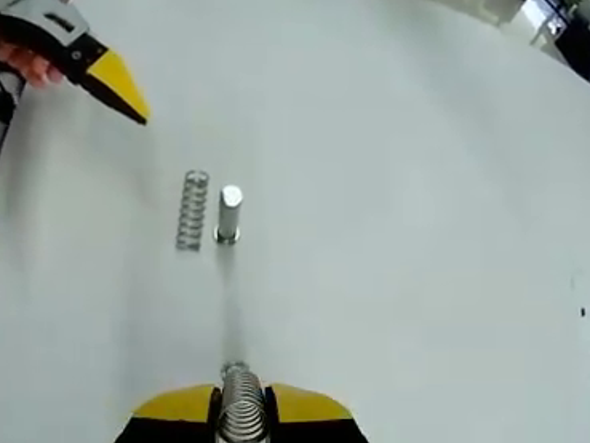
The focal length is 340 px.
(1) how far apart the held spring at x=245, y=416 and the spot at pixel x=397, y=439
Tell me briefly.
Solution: 153 mm
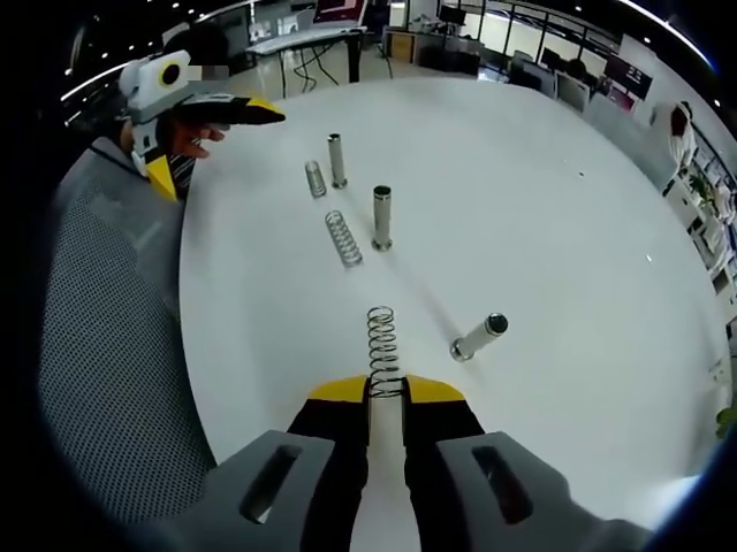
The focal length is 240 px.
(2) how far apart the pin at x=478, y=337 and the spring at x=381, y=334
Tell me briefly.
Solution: 67 mm
